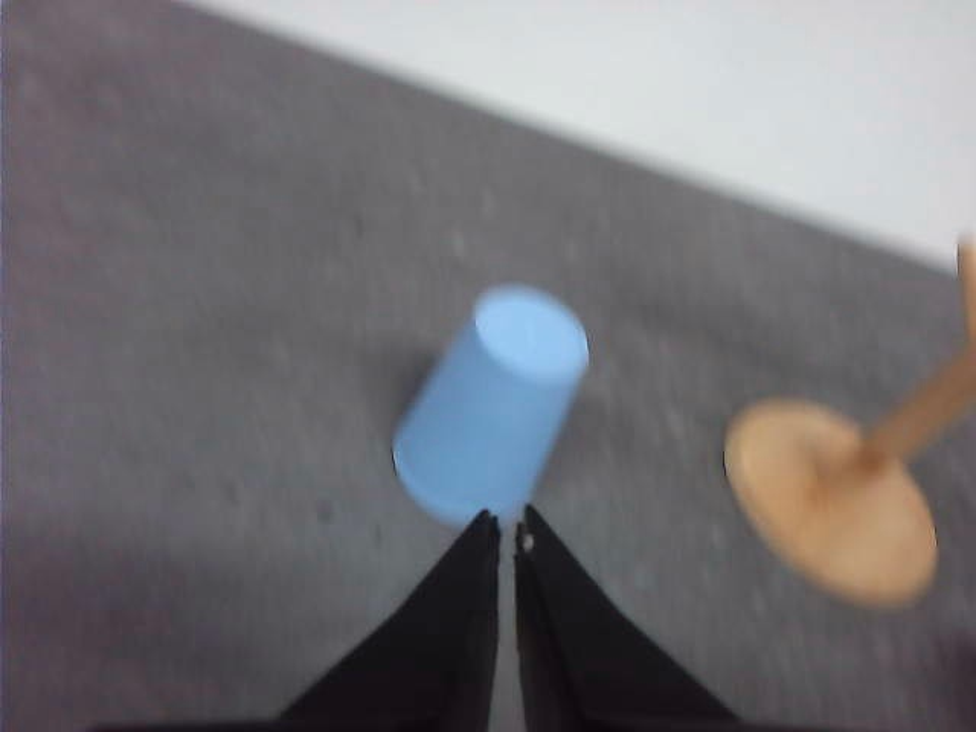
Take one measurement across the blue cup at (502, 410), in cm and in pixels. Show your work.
Actual size ≈ 7.3 cm
Endpoints: (427, 378), (557, 434)
Size in pixels = √((557 - 427)² + (434 - 378)²) = 142 px
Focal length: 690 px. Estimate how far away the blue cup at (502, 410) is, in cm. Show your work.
Distance = focal length · actual size / size in pixels = 690 · 7.3 / 142 = 35.5 cm
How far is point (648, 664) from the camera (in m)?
0.08
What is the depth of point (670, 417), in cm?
48.3
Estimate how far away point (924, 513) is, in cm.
48.1
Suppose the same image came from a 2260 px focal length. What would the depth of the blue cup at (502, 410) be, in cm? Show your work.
Distance = focal length · actual size / size in pixels = 2260 · 7.3 / 142 = 116.2 cm
